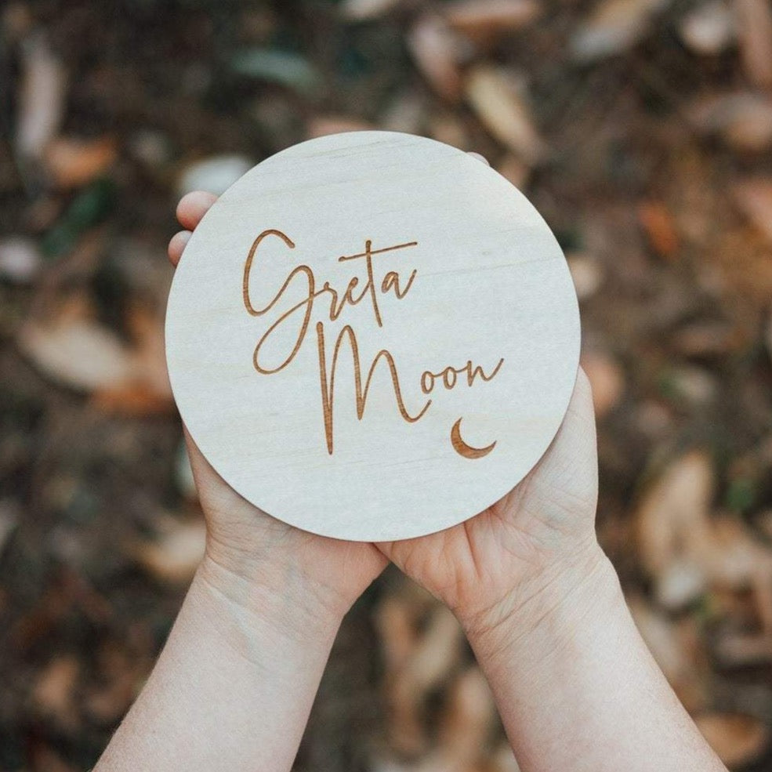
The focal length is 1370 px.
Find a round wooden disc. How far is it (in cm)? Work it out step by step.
Position in the image: (373, 335)
Opposite edges: (166, 326), (577, 348)
Apparent size = sqrt((577 - 166)^2 + (348 - 326)^2) = 412 px
Physical size ≈ 16.7 cm
Depth = focal length * physical size / apparent size = 1370 * 16.7 / 412 = 55.5 cm
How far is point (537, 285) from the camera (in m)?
0.56
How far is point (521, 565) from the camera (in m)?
0.57
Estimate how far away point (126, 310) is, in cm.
72.5
